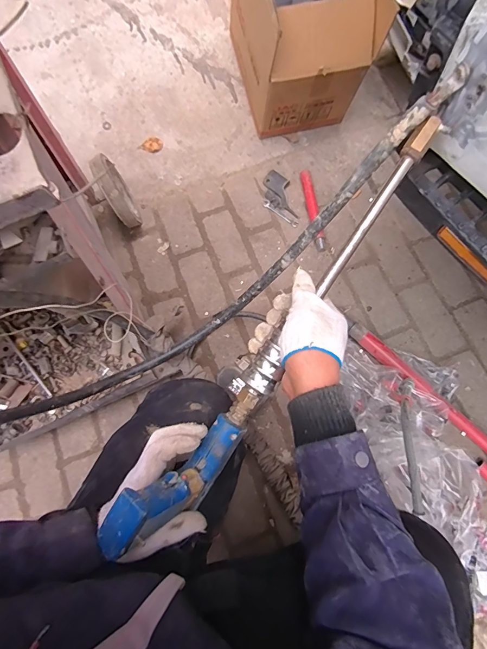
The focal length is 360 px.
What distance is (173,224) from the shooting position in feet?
3.265

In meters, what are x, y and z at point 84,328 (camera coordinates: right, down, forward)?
(-0.349, 0.009, 0.794)

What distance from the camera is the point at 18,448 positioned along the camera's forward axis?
84.0cm

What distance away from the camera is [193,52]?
1066mm

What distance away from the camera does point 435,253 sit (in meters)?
0.950

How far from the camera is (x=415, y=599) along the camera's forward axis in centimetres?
28.6

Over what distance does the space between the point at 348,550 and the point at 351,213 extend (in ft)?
2.889

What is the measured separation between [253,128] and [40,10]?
705 millimetres

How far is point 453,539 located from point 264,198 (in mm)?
908

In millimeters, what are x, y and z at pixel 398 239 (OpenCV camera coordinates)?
(417, -230, 973)

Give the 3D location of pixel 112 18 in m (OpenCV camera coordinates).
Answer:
(-0.383, -0.897, 1.056)

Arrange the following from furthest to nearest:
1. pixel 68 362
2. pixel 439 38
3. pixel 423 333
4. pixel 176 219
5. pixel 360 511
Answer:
1. pixel 176 219
2. pixel 423 333
3. pixel 68 362
4. pixel 439 38
5. pixel 360 511

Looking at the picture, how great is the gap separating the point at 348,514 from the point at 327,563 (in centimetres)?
4.4

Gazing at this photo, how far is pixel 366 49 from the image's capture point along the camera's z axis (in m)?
0.811

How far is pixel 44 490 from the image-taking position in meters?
0.814

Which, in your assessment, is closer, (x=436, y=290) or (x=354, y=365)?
(x=354, y=365)

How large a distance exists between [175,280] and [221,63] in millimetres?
680

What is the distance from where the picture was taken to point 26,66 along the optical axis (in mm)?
1035

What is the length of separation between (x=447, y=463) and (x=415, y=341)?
10.94 inches

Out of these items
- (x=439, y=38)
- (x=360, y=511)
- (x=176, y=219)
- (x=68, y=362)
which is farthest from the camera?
(x=176, y=219)

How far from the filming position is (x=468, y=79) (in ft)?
1.213

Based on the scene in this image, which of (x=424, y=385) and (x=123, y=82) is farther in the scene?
(x=123, y=82)
